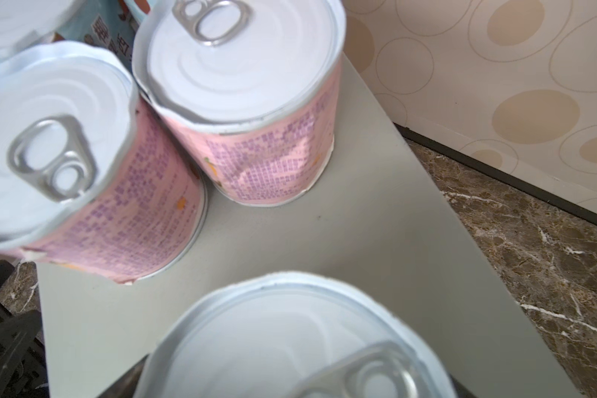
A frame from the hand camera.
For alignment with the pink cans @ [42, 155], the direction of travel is left.
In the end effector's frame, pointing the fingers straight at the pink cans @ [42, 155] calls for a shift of 7.7 centimetres to the left and 6.9 centimetres up.
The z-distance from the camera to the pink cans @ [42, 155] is 8.1 centimetres.
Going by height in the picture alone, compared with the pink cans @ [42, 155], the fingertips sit lower.
